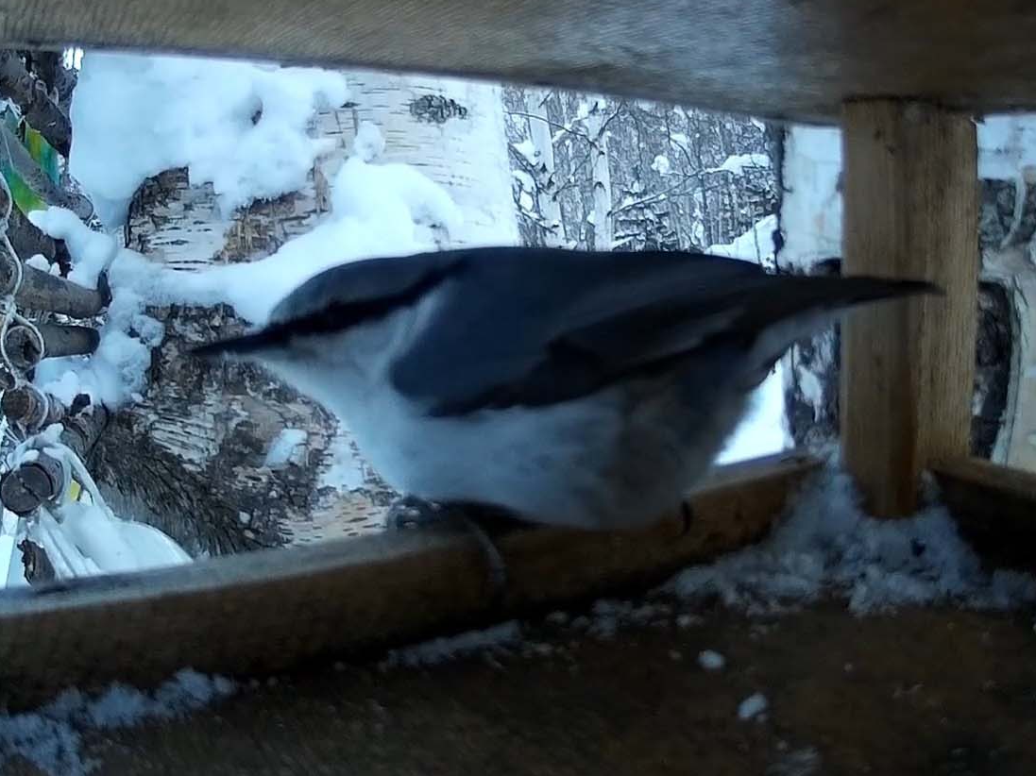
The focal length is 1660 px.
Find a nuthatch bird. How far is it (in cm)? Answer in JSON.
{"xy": [543, 372], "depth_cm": 28.6}
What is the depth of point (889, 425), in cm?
34.2
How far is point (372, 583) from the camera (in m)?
0.296
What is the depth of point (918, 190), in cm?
33.9
